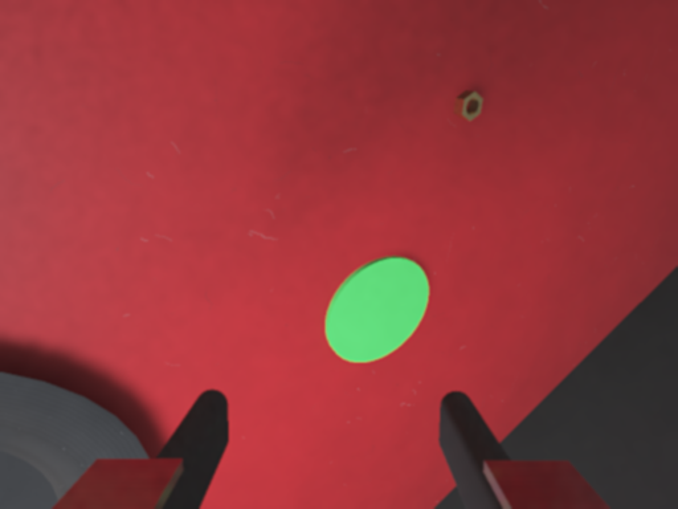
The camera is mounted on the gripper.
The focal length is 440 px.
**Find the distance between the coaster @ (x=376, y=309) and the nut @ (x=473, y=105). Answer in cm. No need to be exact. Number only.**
16

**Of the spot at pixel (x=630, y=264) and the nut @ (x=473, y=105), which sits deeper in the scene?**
spot at pixel (x=630, y=264)

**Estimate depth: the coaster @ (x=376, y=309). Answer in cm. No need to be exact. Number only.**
33

